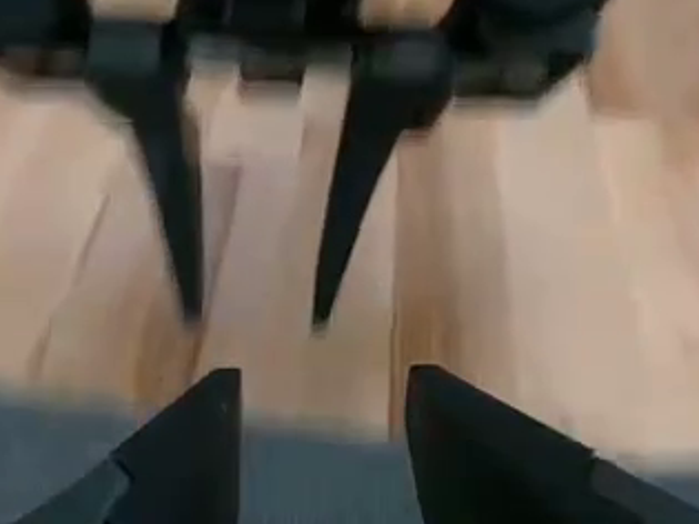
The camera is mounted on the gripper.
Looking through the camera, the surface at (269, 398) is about 9.8 inches away.
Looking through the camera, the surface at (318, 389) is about 9.9 inches away.
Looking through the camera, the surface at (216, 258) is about 11.4 inches away.
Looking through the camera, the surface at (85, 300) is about 10.8 inches away.
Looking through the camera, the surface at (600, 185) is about 12.8 inches away.
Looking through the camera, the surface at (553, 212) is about 12.4 inches away.
